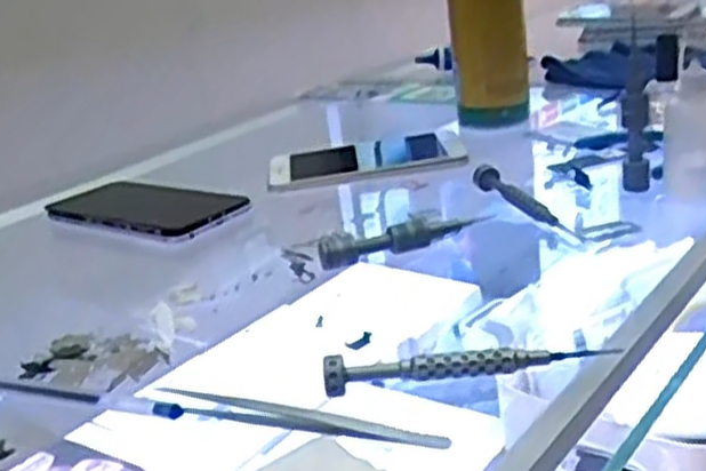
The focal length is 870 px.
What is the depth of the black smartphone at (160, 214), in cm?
64.5
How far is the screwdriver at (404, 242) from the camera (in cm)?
52.6
